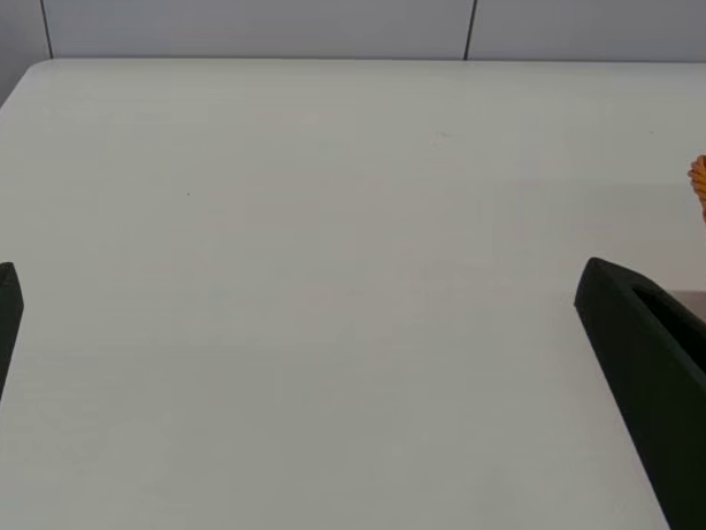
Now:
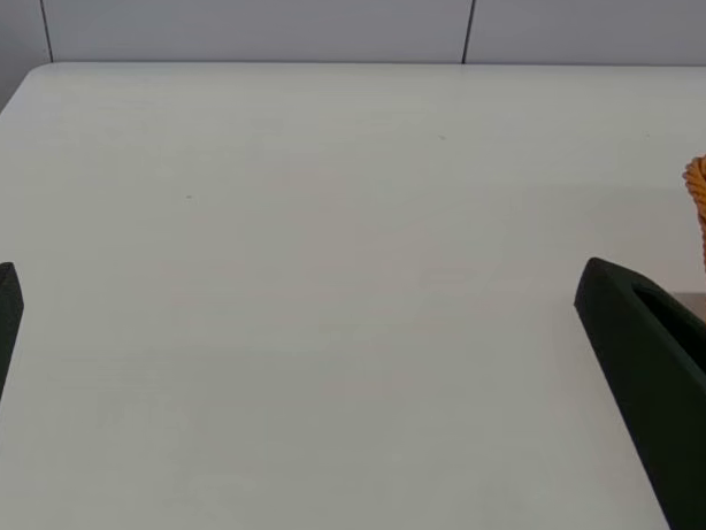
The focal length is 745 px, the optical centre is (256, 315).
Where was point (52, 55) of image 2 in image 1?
[51, 51]
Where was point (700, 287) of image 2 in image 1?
[705, 287]
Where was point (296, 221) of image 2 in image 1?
[297, 219]
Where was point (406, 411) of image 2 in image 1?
[408, 410]
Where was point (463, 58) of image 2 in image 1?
[466, 54]
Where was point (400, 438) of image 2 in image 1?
[403, 438]
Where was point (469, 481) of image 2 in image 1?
[472, 481]
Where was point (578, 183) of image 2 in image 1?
[581, 181]
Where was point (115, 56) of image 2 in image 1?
[115, 53]
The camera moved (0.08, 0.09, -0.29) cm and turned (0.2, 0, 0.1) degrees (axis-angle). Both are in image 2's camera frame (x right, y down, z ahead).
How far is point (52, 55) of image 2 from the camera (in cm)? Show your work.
In image 1: (51, 51)
Lens distortion: small
With the camera's turn undone = (51, 51) rotated by (-0.2, 0, -0.1) degrees = (51, 54)
Disparity in x = 51 − 52 = -1 px, too small to triangulate
Depth ≈ 71.0 cm
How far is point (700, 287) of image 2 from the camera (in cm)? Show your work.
In image 1: (705, 287)
Lens distortion: small
With the camera's turn undone = (705, 287) rotated by (-0.2, 0, -0.1) degrees = (705, 289)
Disparity in x = 705 − 700 = 5 px, too small to triangulate
Depth ≈ 45.4 cm
